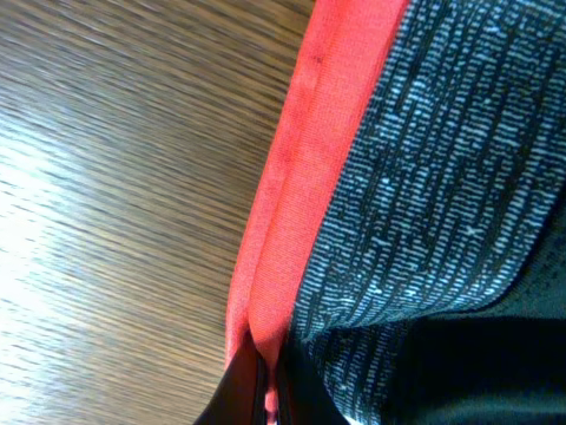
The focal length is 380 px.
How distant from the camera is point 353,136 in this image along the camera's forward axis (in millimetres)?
71

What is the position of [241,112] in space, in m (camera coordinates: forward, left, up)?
(0.077, 0.008, 0.020)

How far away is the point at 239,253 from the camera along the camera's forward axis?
89mm

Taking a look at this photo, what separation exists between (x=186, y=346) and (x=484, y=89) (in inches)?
3.64

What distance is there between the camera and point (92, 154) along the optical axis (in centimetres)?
8.2

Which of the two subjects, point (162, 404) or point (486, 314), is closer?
point (486, 314)

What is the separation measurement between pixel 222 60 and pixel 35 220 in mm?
58

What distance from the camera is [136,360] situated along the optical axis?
0.350 feet

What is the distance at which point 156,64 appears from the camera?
74mm

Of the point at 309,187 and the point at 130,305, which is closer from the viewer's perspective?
the point at 309,187

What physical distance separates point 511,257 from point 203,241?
6.8cm

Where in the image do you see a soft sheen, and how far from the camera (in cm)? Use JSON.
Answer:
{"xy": [5, 201], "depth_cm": 8.7}

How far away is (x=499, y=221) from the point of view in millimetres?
79

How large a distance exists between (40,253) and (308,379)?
72 millimetres

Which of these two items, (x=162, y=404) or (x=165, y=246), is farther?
(x=162, y=404)

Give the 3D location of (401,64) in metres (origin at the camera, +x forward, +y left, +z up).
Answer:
(0.068, -0.021, 0.026)

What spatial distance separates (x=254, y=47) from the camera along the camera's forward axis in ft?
0.235

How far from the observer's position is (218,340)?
10.2cm
